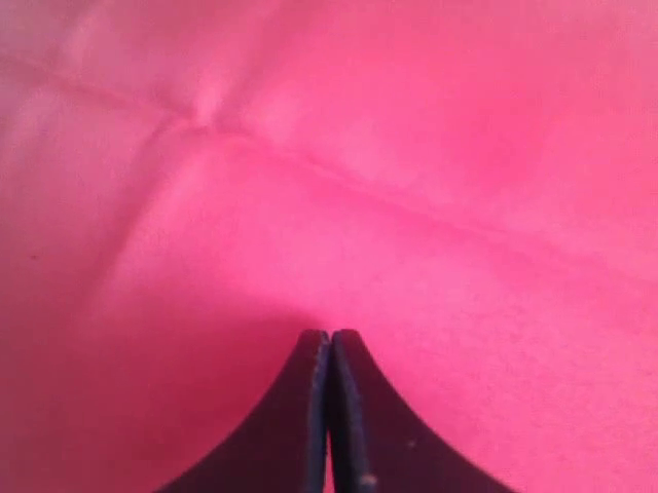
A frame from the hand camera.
closer one (the point at [484, 263], the point at [162, 120]): the point at [484, 263]
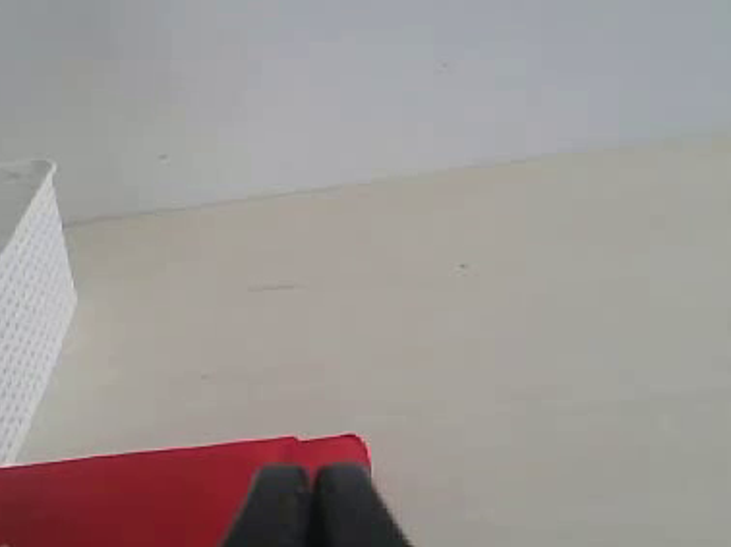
closer one (the point at [256, 145], the point at [658, 331]): the point at [658, 331]
